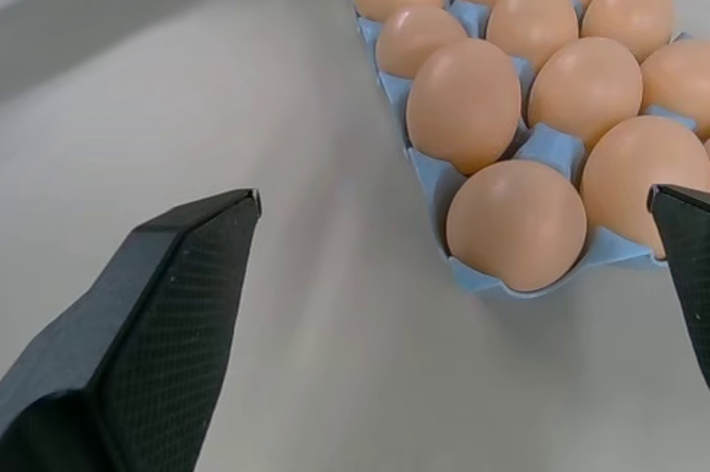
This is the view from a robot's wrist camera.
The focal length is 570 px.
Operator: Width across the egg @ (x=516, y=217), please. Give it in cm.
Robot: 4.0 cm.
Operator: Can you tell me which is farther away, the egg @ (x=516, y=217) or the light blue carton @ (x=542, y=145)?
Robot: The light blue carton.
